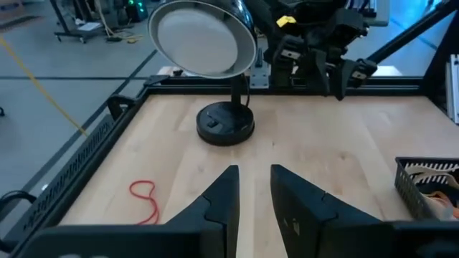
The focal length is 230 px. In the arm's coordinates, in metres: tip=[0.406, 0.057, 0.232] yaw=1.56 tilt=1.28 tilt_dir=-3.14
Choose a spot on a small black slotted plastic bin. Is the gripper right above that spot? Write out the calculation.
Small black slotted plastic bin: pixel (437, 163)
Going straight down, the gripper lands: below the image
Offset right in the image ≈ 0.292 m
Offset up in the image ≈ 0.174 m
Image right, in the arm's axes = (cos(yaw), sin(yaw)) = (cos(1.56), sin(1.56)) = (0.011, 1.000)
Image up, in the arm's axes = (-sin(yaw), cos(yaw)) = (-1.000, 0.011)
Move = offset right × image right + offset up × image up = 0.292 × (0.011, 1.000) + 0.174 × (-1.000, 0.011) = (-0.171, 0.294) m
New position = tip + move = (0.406, 0.057) + (-0.171, 0.294) = (0.235, 0.351) m
Distance to move = √((-0.171)² + 0.294²) = 0.340 m
Lined up (within 0.02 m)? 0.340 ≥ 0.02, so no
